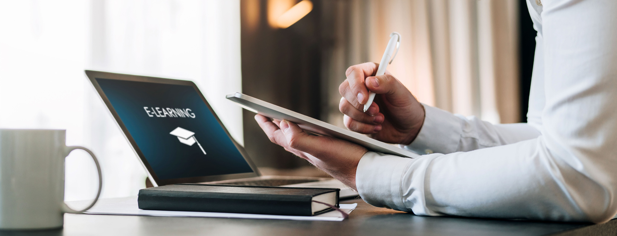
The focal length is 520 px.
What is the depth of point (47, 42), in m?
0.975
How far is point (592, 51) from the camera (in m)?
0.389
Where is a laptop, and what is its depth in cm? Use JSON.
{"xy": [183, 135], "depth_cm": 68.4}
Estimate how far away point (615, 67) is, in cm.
38.4
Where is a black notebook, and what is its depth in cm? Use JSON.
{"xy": [239, 198], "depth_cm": 44.9}
